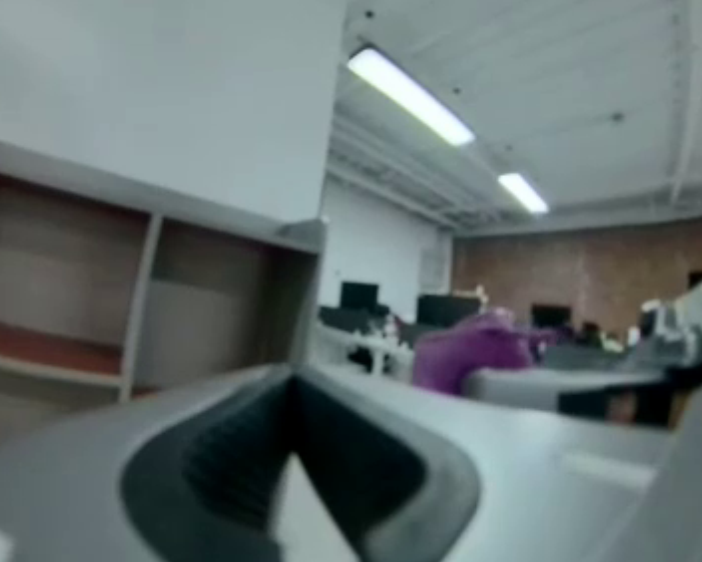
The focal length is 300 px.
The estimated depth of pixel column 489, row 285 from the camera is 5.15 m.
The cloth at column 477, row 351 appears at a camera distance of 0.17 m.
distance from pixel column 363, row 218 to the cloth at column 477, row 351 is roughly 4.22 m
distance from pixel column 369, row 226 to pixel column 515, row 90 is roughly 2.69 m
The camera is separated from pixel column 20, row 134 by 0.24 m.
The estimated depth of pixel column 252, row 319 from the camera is 0.54 m.
